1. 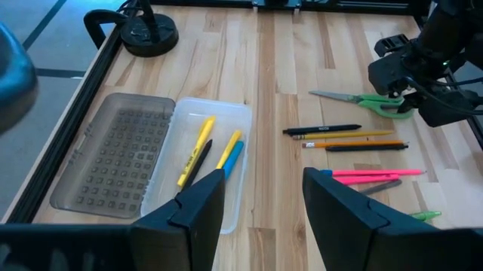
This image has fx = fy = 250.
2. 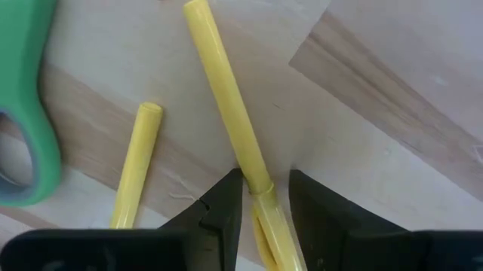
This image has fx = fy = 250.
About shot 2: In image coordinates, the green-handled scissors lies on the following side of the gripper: left.
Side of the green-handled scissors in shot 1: right.
